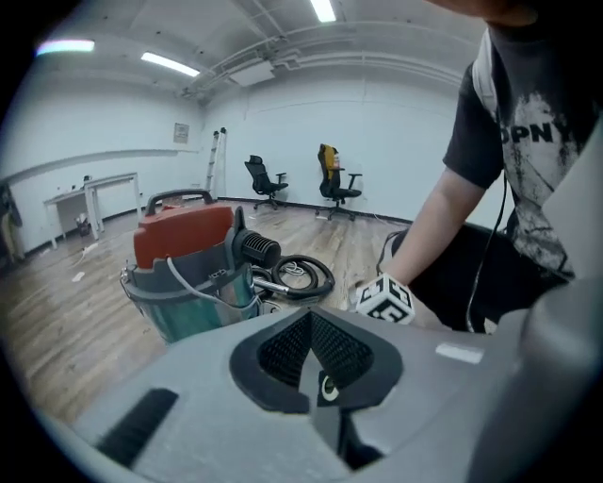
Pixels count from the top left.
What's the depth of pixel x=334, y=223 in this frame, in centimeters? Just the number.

194.0

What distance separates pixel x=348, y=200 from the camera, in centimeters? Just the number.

256.3

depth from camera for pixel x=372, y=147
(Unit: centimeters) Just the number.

210.7

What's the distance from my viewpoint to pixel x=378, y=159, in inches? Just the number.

84.5

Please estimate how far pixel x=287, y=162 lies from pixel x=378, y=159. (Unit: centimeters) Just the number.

175.4

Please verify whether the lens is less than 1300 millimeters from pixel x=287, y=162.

No.

